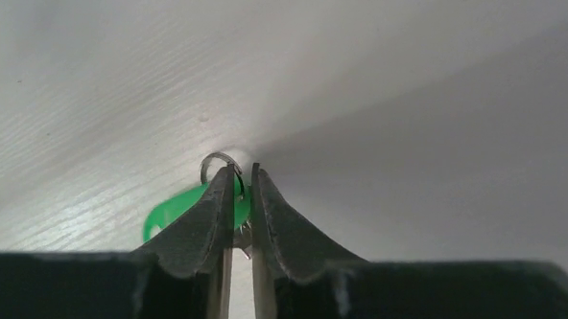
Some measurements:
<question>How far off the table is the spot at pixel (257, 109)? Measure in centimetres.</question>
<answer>0.0 cm</answer>
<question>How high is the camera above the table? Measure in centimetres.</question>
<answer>14.3 cm</answer>
